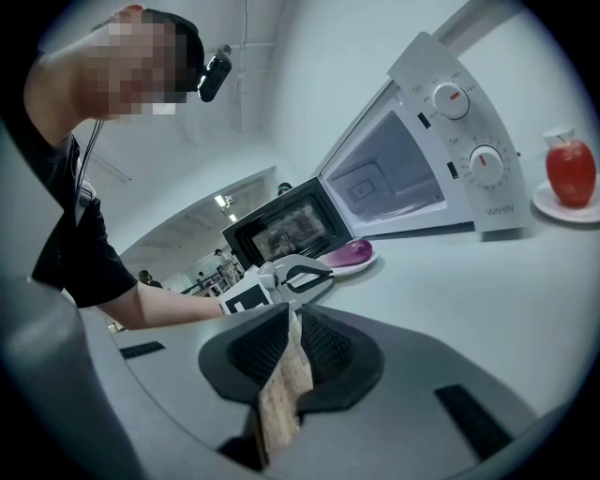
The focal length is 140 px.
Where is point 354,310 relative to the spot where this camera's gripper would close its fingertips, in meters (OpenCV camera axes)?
(0.088, 0.052, 0.076)

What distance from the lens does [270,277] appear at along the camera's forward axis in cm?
19.7

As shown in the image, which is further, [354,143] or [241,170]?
[241,170]

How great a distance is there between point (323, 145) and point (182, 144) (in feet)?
8.896

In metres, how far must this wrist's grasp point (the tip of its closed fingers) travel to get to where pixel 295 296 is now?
0.135

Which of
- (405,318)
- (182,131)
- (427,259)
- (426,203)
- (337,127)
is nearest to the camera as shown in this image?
(405,318)

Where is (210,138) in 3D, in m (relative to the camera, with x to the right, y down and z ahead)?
(-1.732, -1.966, 2.187)

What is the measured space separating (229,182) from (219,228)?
2.410 meters

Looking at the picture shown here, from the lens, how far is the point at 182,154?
6.609ft

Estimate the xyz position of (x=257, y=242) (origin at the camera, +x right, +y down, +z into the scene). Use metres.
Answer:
(-0.129, 0.014, 0.437)

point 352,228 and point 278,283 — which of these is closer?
point 278,283

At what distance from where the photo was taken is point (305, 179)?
93.66 inches

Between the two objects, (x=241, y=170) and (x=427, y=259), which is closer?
(x=427, y=259)

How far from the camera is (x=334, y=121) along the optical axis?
1229mm

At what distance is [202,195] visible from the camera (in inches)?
83.95

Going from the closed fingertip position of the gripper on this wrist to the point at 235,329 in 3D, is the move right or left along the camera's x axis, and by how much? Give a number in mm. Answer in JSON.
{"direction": "left", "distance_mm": 26}

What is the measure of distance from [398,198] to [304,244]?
0.297 m

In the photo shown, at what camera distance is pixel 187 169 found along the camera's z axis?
80.82 inches

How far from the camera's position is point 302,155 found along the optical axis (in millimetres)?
2029

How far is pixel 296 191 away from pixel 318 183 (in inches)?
2.98

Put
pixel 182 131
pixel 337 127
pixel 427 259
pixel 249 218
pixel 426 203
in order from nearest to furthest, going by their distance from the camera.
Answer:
pixel 427 259 < pixel 426 203 < pixel 249 218 < pixel 337 127 < pixel 182 131

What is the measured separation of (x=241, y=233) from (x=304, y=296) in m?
0.288

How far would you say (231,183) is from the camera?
2292 mm

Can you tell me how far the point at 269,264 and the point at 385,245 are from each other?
10.70 inches

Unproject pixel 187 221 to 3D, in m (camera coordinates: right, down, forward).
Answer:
(-3.497, -0.512, 3.817)

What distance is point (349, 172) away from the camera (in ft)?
1.126

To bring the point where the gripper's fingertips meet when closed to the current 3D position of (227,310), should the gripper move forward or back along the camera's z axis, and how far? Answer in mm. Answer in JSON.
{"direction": "forward", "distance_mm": 45}
